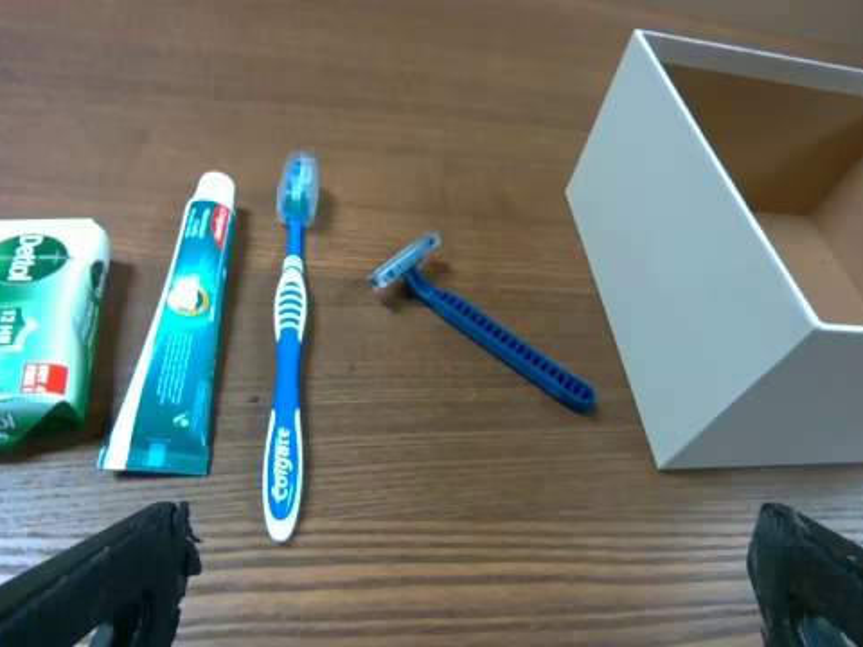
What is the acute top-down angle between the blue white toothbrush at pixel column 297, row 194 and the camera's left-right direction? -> 83 deg.
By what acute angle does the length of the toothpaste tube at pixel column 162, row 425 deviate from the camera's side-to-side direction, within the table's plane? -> 84 deg.
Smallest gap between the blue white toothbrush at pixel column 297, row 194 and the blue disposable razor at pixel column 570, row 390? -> 2.8 centimeters.
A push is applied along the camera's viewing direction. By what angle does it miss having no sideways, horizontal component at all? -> 39 deg.
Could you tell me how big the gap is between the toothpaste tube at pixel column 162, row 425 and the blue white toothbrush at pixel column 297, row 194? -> 1.8 centimeters.
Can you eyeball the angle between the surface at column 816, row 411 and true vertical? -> 1 deg.
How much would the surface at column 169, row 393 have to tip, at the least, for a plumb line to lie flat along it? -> 81 deg.
